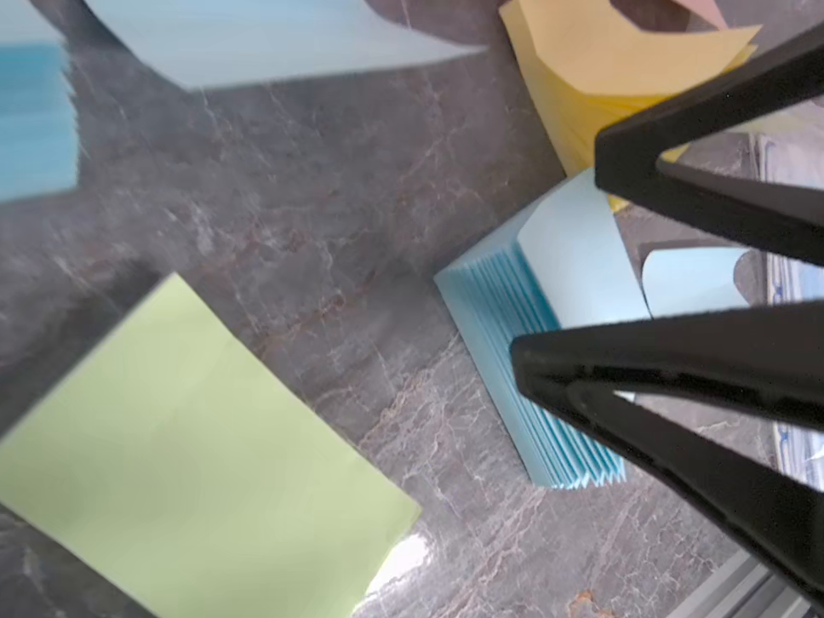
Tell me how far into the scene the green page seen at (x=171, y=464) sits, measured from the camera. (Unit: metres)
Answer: 0.12 m
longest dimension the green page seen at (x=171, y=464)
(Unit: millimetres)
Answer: 83 mm
